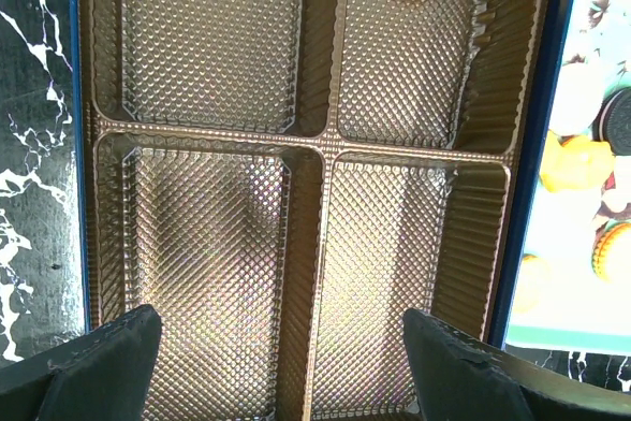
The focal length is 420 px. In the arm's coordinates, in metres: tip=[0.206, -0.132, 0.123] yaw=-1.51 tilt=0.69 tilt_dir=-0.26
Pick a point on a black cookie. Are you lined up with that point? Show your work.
Black cookie: at (615, 117)
Going straight down, the gripper lands at: (244, 259)
Offset right in the picture: about 0.247 m
Offset up in the picture: about 0.086 m
Picture right, in the arm's axes = (cos(yaw), sin(yaw)) = (cos(-1.51), sin(-1.51)) = (0.061, -0.998)
Picture up, in the arm's axes = (-sin(yaw), cos(yaw)) = (0.998, 0.061)
Move = offset right * picture right + offset up * picture up = 0.247 * (0.061, -0.998) + 0.086 * (0.998, 0.061) = (0.101, -0.241) m
Target = tip + move = (0.206, -0.132) + (0.101, -0.241) = (0.307, -0.373) m
Distance to move = sqrt(0.101^2 + (-0.241)^2) = 0.261 m
Lined up (within 0.02 m)? 0.261 >= 0.02, so no
